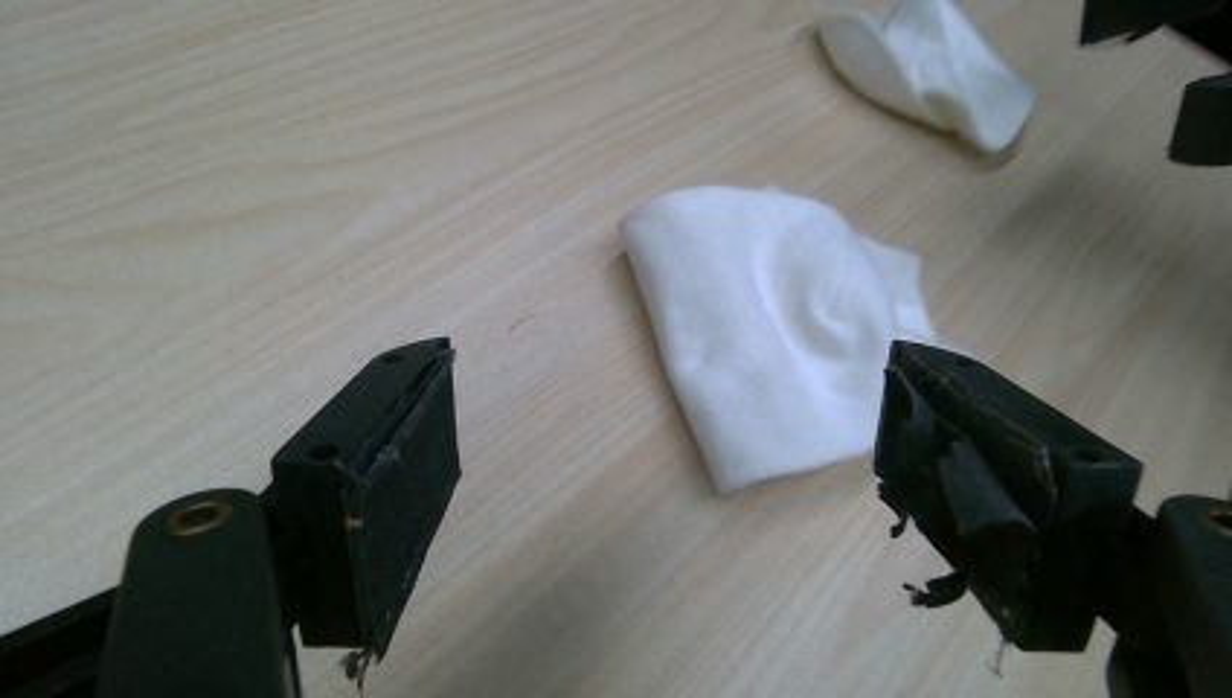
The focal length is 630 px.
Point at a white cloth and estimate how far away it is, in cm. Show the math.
Pixel: (780, 298)
Edge pixels: (750, 191), (839, 458)
Size in the image = √((839 - 750)² + (458 - 191)²) = 281 px
Real size ≈ 7.8 cm
Depth = focal length × real size / size in the image = 630 × 7.8 / 281 = 17.5 cm
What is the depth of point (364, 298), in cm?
16.1
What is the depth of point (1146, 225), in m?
0.28
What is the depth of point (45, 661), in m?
0.06
